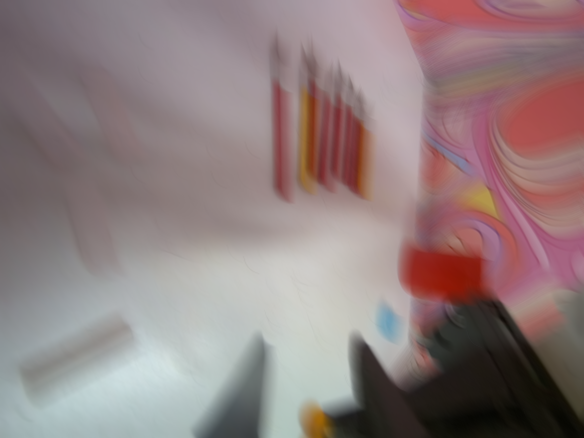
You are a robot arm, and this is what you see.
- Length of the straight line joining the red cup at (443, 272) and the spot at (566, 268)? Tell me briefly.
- ~0.289 metres
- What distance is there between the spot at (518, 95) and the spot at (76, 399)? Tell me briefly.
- Roughly 0.896 metres.
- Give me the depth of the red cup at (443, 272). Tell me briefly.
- Somewhere near 0.488 metres.
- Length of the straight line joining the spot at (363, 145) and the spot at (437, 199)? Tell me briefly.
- About 0.452 metres, straight-line.
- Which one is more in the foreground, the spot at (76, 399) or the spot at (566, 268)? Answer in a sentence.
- I'd say the spot at (76, 399).
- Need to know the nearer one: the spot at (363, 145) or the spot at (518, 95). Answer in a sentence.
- It's the spot at (363, 145).
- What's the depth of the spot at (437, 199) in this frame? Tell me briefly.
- About 0.673 metres from the camera.
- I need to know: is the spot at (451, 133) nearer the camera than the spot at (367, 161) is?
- No.
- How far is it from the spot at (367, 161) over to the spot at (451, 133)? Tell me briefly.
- Somewhere around 0.464 metres.
